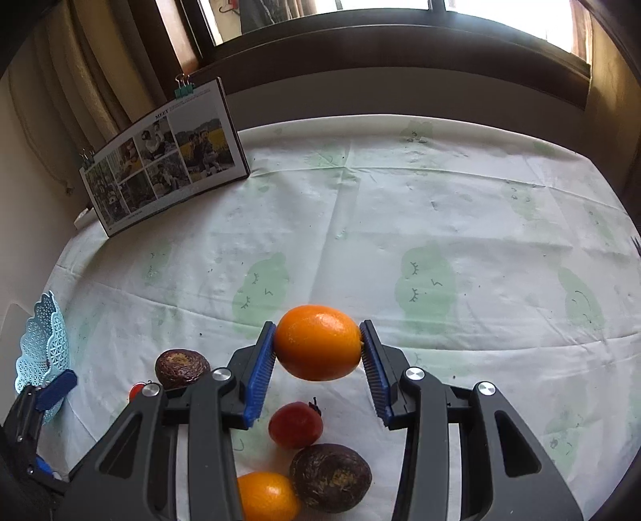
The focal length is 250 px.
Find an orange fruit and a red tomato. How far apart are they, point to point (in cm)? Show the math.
Orange fruit: at (317, 340), depth: about 10.1 cm
Red tomato: at (297, 424), depth: about 10.5 cm
Difference across the image: about 4.9 cm
Depth difference = 10.5 - 10.1 = 0.4 cm
Distance = sqrt(difference across the image^2 + depth difference^2) = sqrt(4.9^2 + 0.4^2) = 4.9 cm
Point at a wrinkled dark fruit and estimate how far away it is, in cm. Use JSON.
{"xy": [179, 368], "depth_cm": 13.2}
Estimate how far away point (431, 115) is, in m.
0.469
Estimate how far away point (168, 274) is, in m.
0.224
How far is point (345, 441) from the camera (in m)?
0.113
